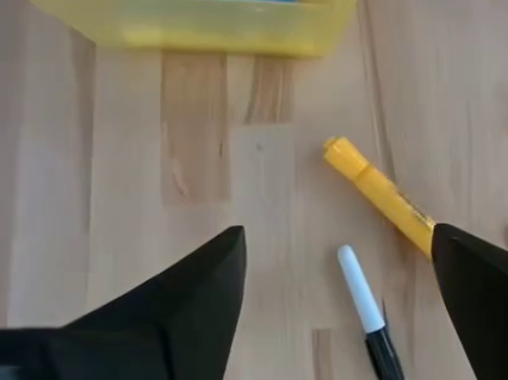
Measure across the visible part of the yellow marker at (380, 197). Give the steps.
Physical size ≈ 1.8 cm
Opposite edges: (373, 205), (394, 183)
Apparent size = √((394 − 373)² + (205 − 183)²) = 30 px
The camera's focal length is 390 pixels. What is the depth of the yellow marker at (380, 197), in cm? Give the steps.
Distance = focal length × physical size / apparent size = 390 × 1.8 / 30 = 23.4 cm
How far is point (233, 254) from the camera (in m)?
0.090
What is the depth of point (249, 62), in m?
0.258
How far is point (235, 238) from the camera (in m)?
0.097
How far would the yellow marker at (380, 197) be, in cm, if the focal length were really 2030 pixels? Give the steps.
Distance = focal length × physical size / apparent size = 2030 × 1.8 / 30 = 121.8 cm
